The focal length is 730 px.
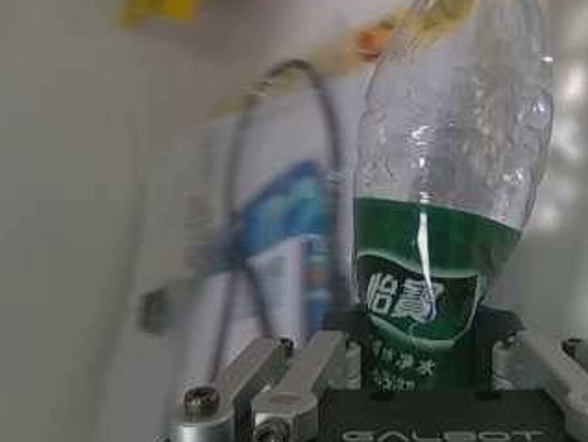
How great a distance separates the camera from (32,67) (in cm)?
49.2

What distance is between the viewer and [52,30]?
1.621 ft

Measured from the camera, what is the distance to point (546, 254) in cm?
23.5

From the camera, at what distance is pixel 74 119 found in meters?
0.503

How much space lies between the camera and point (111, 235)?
1.684 feet

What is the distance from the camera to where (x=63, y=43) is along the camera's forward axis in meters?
0.497

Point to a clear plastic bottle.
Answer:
[452,174]

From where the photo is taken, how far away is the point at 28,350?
49.6 cm
